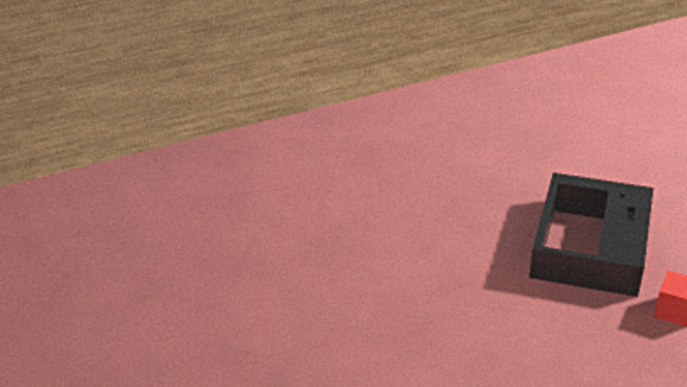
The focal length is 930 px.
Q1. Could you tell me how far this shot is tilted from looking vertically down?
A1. 54°

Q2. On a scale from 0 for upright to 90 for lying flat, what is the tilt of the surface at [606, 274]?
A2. 0°

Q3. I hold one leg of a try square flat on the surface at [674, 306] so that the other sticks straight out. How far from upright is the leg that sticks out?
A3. 90°

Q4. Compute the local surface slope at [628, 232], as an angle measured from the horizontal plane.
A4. 0°

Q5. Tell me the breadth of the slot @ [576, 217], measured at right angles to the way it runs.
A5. 4.8 cm

